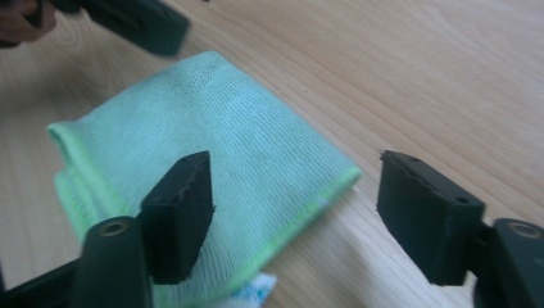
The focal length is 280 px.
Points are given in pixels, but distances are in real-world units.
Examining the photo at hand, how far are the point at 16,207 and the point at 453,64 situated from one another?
0.297 metres

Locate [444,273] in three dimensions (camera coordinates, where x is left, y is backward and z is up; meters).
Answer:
(-0.044, -0.070, -0.031)

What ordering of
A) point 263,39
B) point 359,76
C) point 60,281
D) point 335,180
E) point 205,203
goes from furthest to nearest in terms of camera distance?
point 263,39 → point 359,76 → point 335,180 → point 205,203 → point 60,281

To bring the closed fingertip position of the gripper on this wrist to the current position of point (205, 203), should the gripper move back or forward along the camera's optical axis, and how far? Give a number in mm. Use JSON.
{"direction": "back", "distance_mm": 23}

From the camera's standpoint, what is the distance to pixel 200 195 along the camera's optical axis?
0.280ft

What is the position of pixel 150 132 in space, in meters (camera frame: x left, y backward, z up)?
(0.070, -0.162, 0.012)

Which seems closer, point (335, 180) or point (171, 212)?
point (171, 212)

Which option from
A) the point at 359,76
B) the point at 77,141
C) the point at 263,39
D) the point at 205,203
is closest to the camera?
the point at 205,203

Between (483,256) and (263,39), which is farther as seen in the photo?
(263,39)

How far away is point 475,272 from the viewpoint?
0.066 m

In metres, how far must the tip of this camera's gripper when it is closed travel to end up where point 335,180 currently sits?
0.028

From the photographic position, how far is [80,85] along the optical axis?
225mm

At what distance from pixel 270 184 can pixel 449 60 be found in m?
0.152

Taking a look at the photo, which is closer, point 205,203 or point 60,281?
point 60,281

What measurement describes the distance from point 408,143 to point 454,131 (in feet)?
0.091

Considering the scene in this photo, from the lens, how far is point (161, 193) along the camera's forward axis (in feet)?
0.235

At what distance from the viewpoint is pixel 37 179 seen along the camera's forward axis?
18.2 centimetres

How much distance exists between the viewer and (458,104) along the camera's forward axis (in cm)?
17.0

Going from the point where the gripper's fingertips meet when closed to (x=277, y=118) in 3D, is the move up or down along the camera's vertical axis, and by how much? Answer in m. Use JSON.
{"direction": "up", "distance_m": 0.026}

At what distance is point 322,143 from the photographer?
146 millimetres

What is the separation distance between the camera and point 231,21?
0.243 m

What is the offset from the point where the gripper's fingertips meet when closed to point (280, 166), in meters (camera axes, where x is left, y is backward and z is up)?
(0.004, -0.032, 0.000)

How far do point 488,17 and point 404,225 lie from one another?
0.209 metres

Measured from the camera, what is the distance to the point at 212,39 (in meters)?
0.233

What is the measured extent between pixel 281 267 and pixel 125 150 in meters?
0.107

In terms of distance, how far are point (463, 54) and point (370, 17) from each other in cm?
7.4

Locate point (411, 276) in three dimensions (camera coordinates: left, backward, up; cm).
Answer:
(-6.4, -12.7, -5.6)
